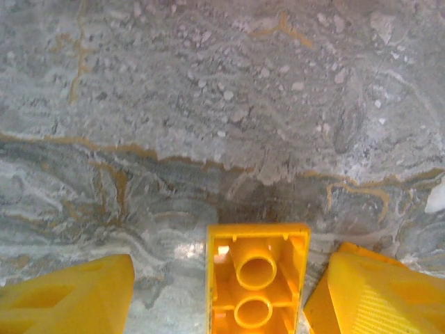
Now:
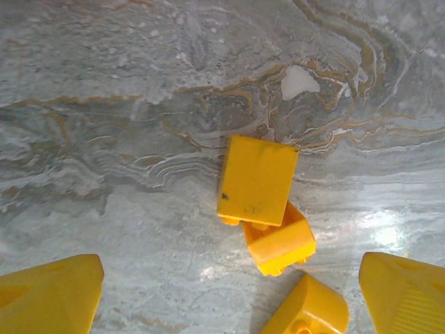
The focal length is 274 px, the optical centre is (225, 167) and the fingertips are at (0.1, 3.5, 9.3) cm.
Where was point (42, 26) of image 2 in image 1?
[126, 27]
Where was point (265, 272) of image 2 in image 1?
out of view
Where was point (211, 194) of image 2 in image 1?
[299, 305]
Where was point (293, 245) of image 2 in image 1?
out of view
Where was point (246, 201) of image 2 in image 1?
out of view
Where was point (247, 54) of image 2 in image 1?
[406, 146]
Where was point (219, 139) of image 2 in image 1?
[332, 244]
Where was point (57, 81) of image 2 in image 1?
[129, 120]
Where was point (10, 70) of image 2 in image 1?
[56, 86]
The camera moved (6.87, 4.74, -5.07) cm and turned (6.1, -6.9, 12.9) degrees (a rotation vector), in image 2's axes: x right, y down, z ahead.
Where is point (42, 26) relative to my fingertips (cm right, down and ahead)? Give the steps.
Match in image 1: (126, 27)
Lens distortion: small
Corrected for the turn = (126, 27) rotated by (-6.1, 6.9, -12.9) degrees = (142, 86)
Disparity in x = 142 - 42 = 100 px
Pixels from centre = 142 - 225 = -83 px
Depth = (focal length * move right - pixels from centre * move ahead) / disparity = (274 * 6.87 - (-83) * (-5.07)) / 100 = (1882.38 - 420.81) / 100 = 1461.57 / 100 = 14.6 cm
Right of the camera: about -10.0 cm
Down from the camera: about -7.6 cm
From the fingertips = (right, down, depth) - fingertips = (-10.0, -7.6, 14.6) - (0.1, 3.5, 9.3) = (-10.1, -11.1, 5.3) cm
Between the fingers? no
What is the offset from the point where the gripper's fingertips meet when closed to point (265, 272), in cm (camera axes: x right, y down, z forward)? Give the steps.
Match in image 1: out of view, so can't triangulate
Depth by eye: about 14.6 cm
Right of the camera = (x - centre x) * depth / focal length = (265 - 225) * 14.6 / 274 = 2.1 cm
Down from the camera = (y - centre y) * depth / focal length = (272 - 167) * 14.6 / 274 = 5.6 cm
From the fingertips = (right, down, depth) - fingertips = (2.1, 5.6, 14.6) - (0.1, 3.5, 9.3) = (2.0, 2.1, 5.3) cm
Between the fingers? no
